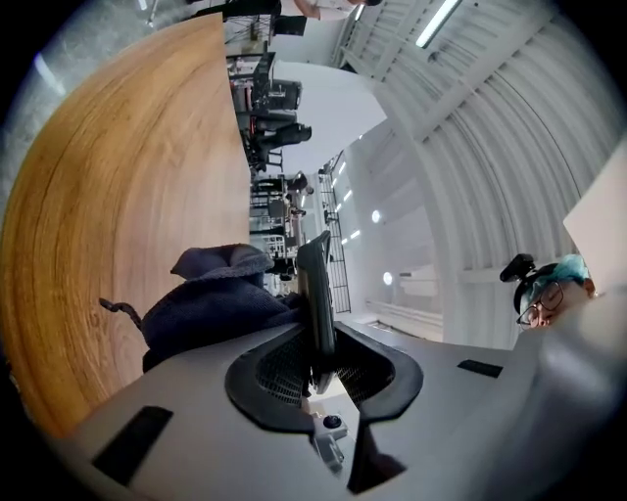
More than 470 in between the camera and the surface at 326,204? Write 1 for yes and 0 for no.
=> 0
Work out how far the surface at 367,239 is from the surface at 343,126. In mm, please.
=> about 4629 mm
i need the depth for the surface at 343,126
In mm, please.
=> about 3152 mm
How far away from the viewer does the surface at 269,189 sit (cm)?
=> about 331.7 cm
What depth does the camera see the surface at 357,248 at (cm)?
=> about 669.9 cm
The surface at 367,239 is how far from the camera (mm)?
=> about 6518 mm
